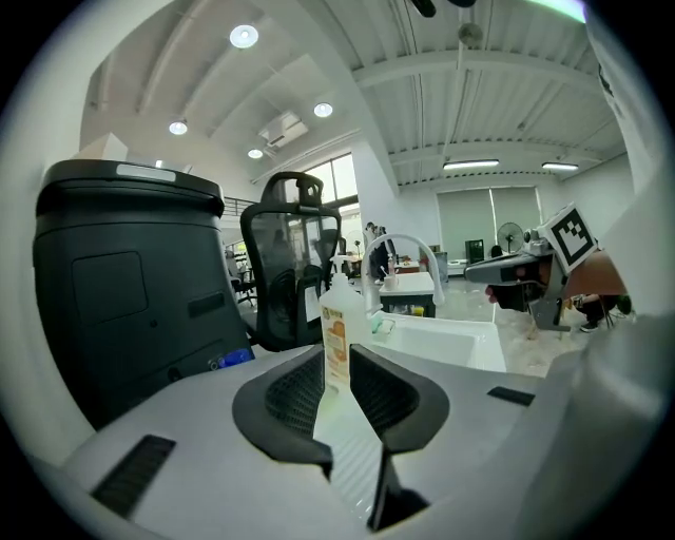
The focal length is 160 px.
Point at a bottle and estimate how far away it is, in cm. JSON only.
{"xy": [345, 325], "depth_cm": 32.3}
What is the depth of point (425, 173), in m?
3.57
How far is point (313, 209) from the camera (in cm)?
67.1
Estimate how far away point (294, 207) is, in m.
0.62
